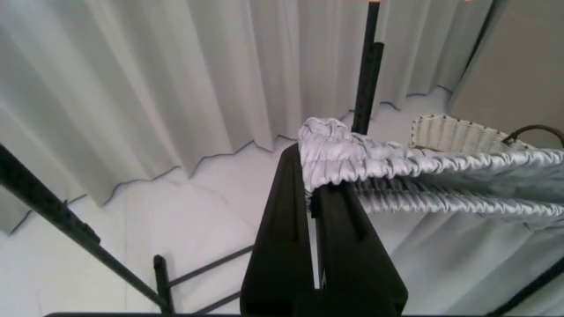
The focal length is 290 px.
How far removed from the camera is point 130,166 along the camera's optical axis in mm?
1307

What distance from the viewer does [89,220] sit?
48.74 inches

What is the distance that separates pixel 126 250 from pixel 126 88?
639mm

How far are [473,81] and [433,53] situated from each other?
9.75 inches

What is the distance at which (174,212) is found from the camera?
4.086 ft

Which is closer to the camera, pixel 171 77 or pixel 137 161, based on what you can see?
pixel 171 77

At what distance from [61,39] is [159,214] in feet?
2.406

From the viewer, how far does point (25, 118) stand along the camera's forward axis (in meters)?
0.965

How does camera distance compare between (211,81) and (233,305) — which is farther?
(211,81)

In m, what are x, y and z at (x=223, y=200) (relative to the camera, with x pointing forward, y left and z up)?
(1.273, 0.255, -0.181)

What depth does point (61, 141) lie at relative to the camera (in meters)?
1.076

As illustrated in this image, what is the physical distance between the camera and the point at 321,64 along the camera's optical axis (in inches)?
51.05

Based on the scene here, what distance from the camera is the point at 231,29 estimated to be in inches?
42.08

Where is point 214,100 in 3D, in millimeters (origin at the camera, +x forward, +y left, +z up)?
(1220, 283, 252)

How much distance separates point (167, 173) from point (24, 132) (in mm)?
560

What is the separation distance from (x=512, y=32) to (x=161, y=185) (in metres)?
1.698

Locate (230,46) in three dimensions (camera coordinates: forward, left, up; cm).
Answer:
(111.9, 19.8, 44.7)

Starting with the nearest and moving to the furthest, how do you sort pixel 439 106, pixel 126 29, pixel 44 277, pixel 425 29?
pixel 126 29, pixel 44 277, pixel 425 29, pixel 439 106

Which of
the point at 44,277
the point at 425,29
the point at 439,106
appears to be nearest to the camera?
the point at 44,277

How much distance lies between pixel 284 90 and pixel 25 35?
91.6 centimetres

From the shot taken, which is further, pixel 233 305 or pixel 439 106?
pixel 439 106

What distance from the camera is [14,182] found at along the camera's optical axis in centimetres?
47.9

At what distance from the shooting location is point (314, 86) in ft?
4.500
